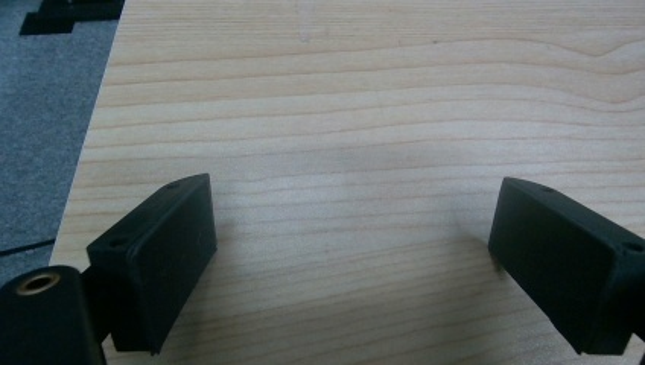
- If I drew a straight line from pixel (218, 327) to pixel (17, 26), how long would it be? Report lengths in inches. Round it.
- 48in.
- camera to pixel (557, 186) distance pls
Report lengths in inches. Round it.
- 4in.
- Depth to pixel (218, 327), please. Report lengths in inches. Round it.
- 4in.
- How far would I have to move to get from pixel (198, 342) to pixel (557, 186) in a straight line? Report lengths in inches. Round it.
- 5in.
